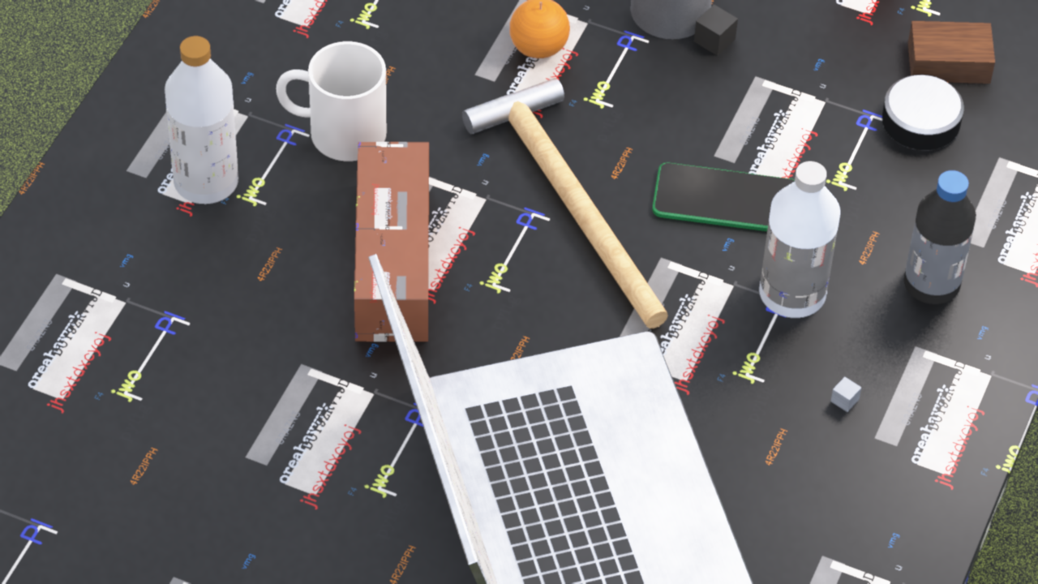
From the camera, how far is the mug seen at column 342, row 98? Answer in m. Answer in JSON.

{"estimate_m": 3.21}

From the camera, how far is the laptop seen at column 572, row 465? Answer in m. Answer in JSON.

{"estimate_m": 3.03}

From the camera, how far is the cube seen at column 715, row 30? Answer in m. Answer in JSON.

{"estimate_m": 3.37}

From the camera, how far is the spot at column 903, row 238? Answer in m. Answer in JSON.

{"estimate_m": 3.24}

